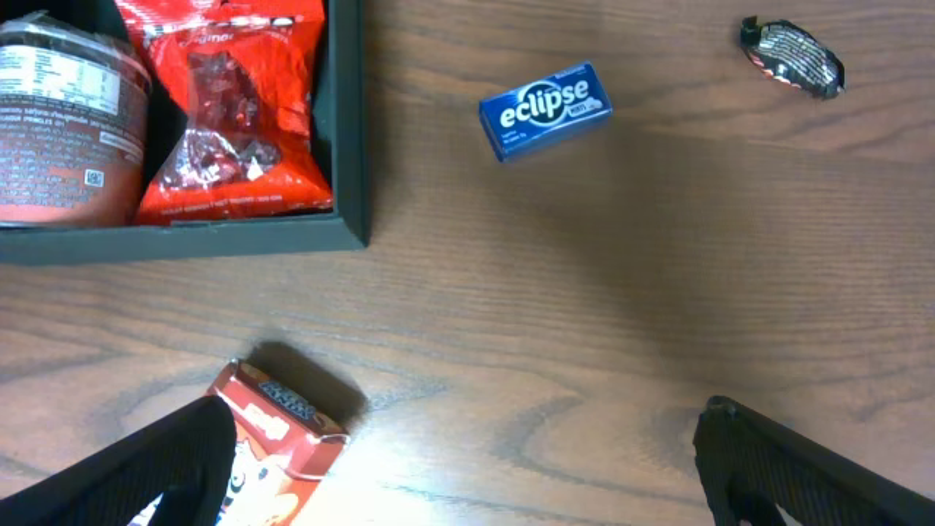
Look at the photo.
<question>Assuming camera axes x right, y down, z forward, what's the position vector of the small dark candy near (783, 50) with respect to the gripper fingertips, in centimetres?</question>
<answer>21.3, -17.5, 21.7</answer>
